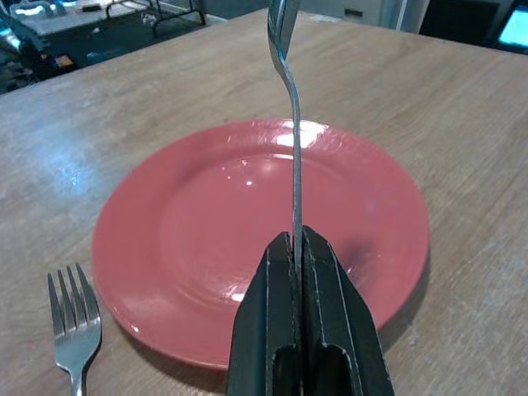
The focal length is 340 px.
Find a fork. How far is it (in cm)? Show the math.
Position in the image: (75, 322)
Endpoints: (53, 332), (101, 327)
Apparent span = √((101 − 53)² + (332 − 327)²) = 48 px
Physical span ≈ 2.7 cm
Distance from the camera = focal length × physical span / apparent span = 340 × 2.7 / 48 = 19.1 cm
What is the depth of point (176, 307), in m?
0.188
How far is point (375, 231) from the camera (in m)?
0.218
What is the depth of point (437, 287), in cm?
19.9
